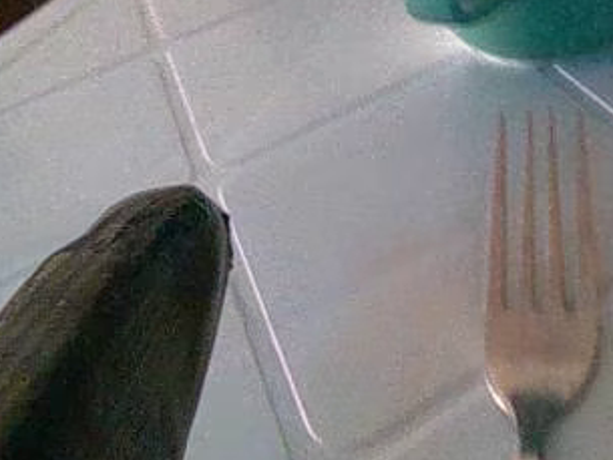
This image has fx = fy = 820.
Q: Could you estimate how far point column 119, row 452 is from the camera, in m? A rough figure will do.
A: It's roughly 0.08 m from the lens.
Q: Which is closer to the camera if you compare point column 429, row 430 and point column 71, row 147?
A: That would be point column 429, row 430.
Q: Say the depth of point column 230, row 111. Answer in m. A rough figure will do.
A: 0.26 m.
